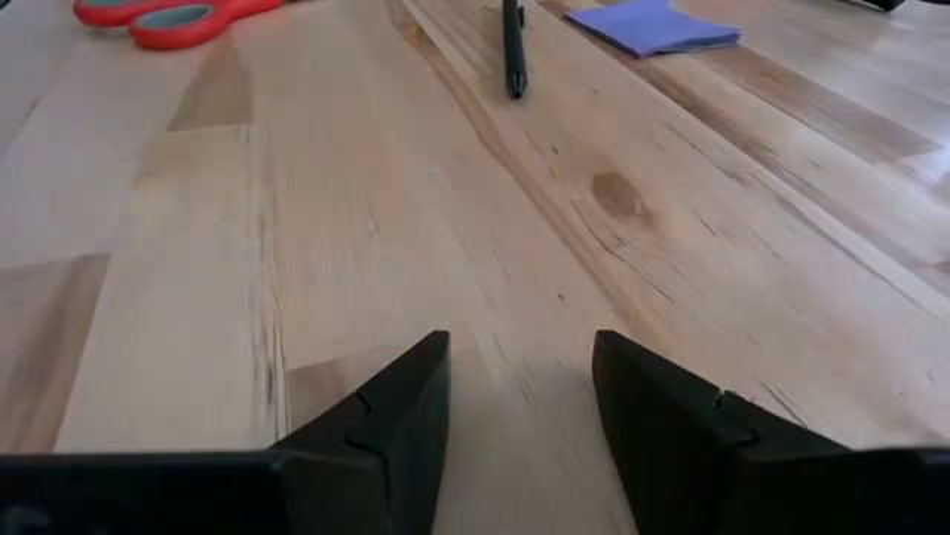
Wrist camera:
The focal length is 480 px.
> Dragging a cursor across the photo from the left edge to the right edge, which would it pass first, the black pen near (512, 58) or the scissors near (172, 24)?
the scissors
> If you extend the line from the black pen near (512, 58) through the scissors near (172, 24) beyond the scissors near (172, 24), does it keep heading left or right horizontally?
left
